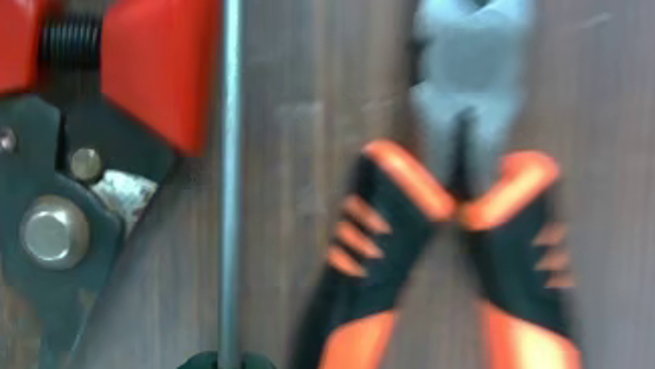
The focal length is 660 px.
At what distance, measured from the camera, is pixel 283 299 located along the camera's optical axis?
0.128 meters

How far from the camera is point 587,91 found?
131mm

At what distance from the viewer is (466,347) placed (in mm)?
138

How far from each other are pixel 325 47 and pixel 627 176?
6.3 cm

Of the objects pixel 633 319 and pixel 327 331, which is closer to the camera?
pixel 327 331

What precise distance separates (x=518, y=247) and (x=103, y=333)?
8.3cm

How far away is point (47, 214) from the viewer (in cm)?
10.6

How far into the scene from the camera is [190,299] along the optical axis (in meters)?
0.131

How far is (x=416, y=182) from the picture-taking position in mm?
103

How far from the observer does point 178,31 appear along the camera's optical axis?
10.0 centimetres

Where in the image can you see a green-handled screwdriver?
(230,158)

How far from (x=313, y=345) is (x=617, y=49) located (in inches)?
3.12

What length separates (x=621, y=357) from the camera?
14.1cm

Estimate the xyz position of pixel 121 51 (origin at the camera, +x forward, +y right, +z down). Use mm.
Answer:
(100, -33, -21)

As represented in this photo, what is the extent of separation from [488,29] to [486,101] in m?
0.013

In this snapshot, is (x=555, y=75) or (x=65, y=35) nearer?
(x=65, y=35)

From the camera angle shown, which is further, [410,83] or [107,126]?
[410,83]

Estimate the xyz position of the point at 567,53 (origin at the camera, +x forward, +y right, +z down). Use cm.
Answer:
(13.0, 4.4, -2.4)

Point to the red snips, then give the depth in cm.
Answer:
(21, 19), 10.0 cm
